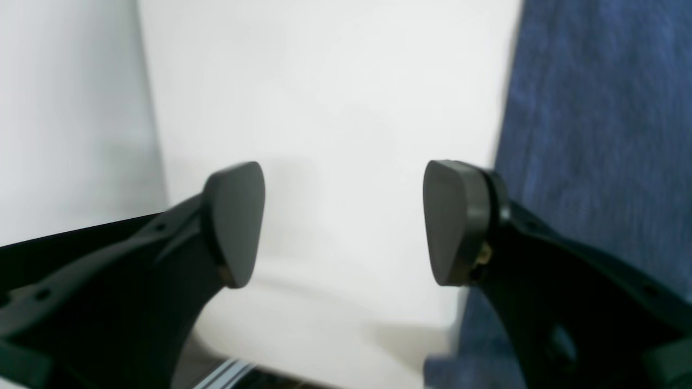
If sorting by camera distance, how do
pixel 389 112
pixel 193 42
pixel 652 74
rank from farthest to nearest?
pixel 193 42, pixel 389 112, pixel 652 74

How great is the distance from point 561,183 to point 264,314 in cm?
29.2

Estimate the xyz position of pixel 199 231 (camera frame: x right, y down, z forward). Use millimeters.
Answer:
(-40, 9, 77)

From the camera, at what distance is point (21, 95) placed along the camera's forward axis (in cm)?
34.7

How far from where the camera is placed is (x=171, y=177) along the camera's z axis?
1.099 ft

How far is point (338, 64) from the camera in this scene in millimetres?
239

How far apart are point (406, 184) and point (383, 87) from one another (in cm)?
7.6

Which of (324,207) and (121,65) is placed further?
(121,65)

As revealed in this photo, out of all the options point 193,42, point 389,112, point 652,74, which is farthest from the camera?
point 193,42

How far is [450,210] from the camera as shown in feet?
0.274

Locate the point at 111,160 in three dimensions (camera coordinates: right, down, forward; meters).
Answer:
(-0.365, -0.057, 0.442)

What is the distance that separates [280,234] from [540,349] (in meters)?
0.250

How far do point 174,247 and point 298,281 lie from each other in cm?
23.0

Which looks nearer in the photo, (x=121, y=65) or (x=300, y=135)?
(x=300, y=135)

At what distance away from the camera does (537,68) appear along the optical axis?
174 mm

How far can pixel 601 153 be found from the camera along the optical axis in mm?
166

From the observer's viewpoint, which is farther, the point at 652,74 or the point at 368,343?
the point at 368,343

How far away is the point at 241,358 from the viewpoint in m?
0.334

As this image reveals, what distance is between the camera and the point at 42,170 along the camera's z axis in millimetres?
379

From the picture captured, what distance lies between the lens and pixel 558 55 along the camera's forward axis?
16.8cm

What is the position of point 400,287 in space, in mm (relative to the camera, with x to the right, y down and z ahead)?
(40, 73, 238)

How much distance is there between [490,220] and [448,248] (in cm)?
1.5

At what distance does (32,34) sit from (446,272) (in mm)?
533
